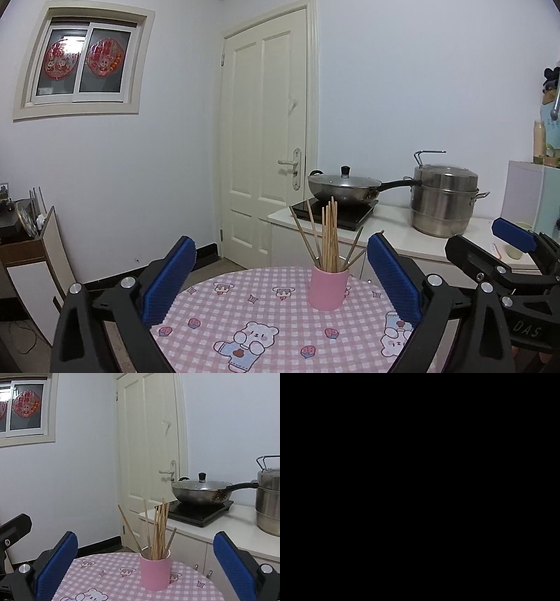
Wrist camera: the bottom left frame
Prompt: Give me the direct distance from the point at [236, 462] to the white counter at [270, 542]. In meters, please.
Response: 0.568 m.

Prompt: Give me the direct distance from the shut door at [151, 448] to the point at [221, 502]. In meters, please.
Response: 0.889 m.

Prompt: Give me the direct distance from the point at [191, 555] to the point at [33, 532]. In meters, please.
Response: 1.544 m.

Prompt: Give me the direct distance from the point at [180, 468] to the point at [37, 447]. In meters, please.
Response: 1.337 m.

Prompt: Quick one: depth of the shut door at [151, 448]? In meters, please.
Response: 1.457 m.

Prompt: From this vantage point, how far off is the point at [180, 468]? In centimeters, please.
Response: 122.4 cm.

